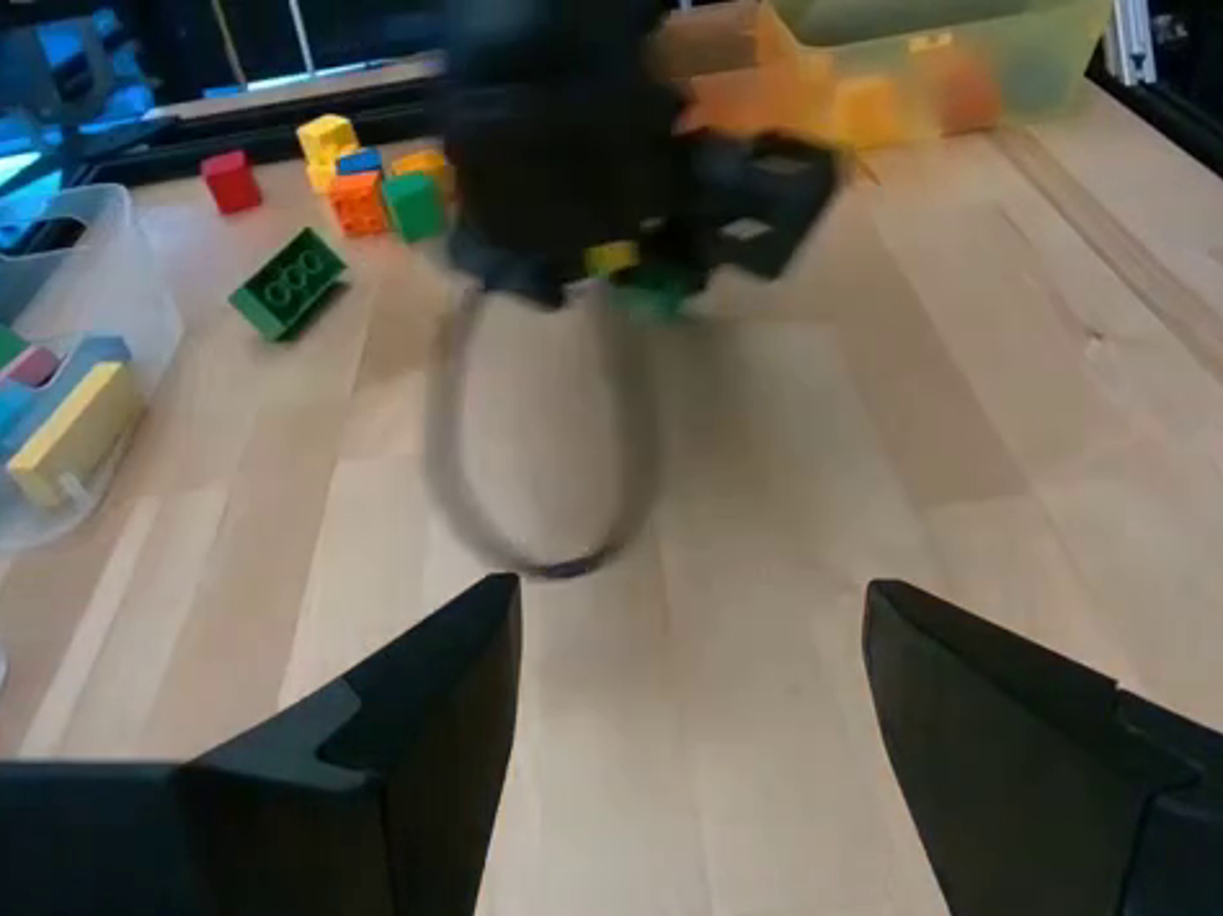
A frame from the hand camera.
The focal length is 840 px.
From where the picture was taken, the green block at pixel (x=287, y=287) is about eighteen inches away.
